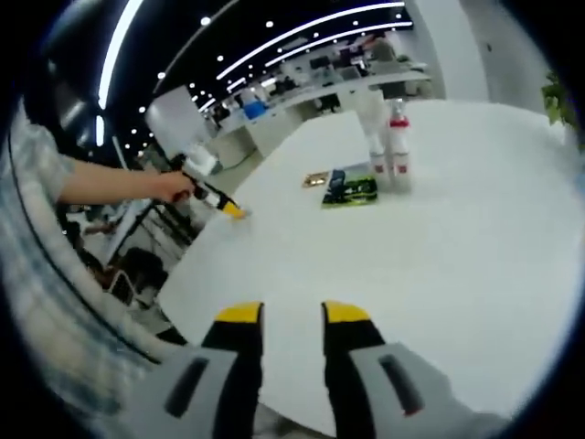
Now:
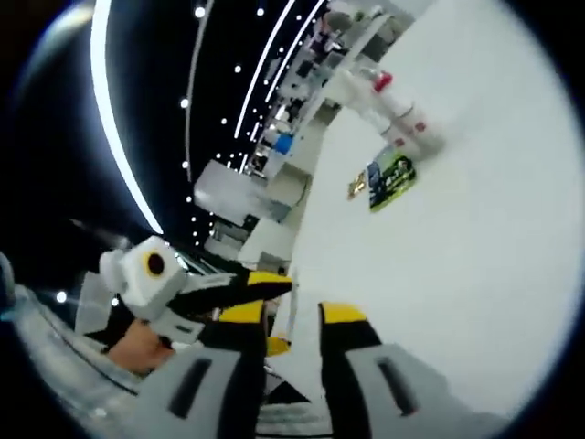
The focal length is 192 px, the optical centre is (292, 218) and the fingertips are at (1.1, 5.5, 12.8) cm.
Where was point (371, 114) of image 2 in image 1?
[374, 137]
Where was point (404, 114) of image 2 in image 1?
[398, 153]
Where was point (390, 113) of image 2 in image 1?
[388, 146]
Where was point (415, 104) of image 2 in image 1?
[409, 152]
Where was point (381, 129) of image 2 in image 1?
[374, 151]
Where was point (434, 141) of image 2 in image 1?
[406, 184]
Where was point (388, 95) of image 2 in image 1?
[398, 134]
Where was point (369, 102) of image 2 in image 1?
[379, 129]
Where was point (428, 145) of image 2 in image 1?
[398, 184]
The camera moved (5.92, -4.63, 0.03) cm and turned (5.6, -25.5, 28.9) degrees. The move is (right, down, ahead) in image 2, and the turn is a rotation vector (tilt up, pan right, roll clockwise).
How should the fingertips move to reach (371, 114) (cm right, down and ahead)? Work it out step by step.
In image 1: (374, 137)
Lens distortion: too large to triangulate
Depth by eye ≈ 22.9 cm
Right of the camera ≈ 11.3 cm
Down from the camera ≈ -14.8 cm
Offset = (right, down, depth) - fingertips = (11.3, -14.8, 22.9) - (1.1, 5.5, 12.8) = (10.2, -20.3, 10.1) cm
Between the fingers? no
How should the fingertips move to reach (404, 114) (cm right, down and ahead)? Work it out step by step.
In image 1: (398, 153)
Lens distortion: too large to triangulate
Depth by eye ≈ 19.5 cm
Right of the camera ≈ 14.8 cm
Down from the camera ≈ -13.7 cm
Offset = (right, down, depth) - fingertips = (14.8, -13.7, 19.5) - (1.1, 5.5, 12.8) = (13.7, -19.2, 6.7) cm
Between the fingers? no
